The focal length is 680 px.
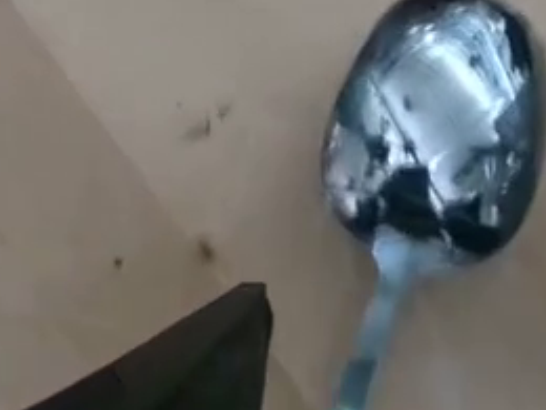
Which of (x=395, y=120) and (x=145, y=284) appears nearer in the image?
(x=395, y=120)

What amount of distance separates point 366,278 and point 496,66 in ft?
0.15

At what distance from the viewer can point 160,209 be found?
130 mm

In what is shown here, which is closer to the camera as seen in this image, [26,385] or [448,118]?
[448,118]

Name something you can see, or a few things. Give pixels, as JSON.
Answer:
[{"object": "spoon", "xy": [421, 171]}]

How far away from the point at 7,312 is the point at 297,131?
63 mm

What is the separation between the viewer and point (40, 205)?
133 mm

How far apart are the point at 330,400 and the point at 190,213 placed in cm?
4.3

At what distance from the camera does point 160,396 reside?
70 millimetres

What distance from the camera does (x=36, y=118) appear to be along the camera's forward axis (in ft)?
0.43

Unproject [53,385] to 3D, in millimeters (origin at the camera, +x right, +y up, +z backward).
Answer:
(-40, -34, -134)

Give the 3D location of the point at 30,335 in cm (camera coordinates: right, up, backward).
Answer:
(-4.4, -2.4, -13.4)

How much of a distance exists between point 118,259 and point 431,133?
62mm

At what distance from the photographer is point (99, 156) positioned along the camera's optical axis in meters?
0.13

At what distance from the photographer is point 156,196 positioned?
0.426 ft

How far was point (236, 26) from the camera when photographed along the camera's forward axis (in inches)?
4.97

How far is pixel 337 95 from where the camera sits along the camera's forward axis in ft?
0.41
